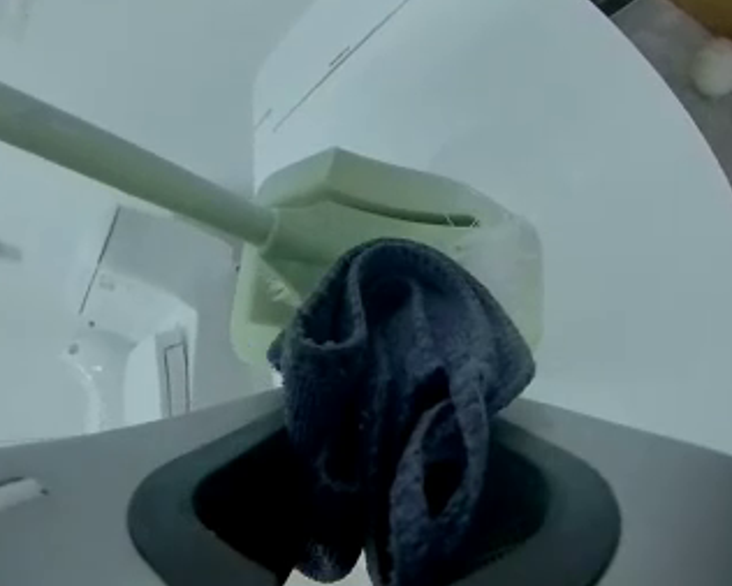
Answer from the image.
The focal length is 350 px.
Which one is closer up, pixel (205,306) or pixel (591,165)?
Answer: pixel (591,165)
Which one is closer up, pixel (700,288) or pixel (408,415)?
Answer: pixel (408,415)
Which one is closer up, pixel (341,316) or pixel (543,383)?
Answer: pixel (341,316)
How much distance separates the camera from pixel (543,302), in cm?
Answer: 17.5 centimetres
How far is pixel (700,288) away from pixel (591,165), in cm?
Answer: 8.3 centimetres
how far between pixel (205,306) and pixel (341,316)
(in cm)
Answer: 78.0 centimetres
